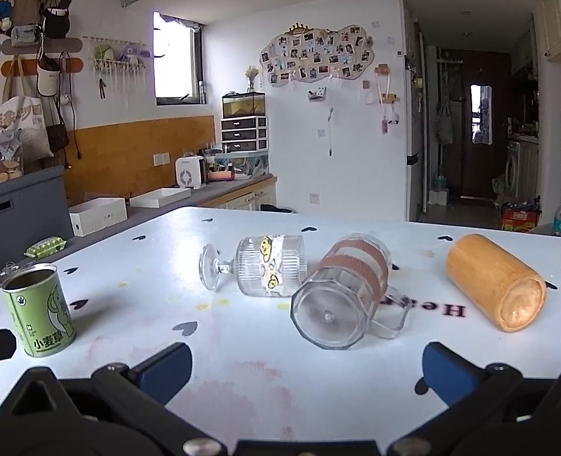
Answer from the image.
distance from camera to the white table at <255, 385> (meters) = 0.270
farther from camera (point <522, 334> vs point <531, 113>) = point <531, 113>
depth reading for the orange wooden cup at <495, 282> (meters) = 0.294
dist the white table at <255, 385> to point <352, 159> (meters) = 2.453
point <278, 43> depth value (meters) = 2.568
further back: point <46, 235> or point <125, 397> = point <46, 235>
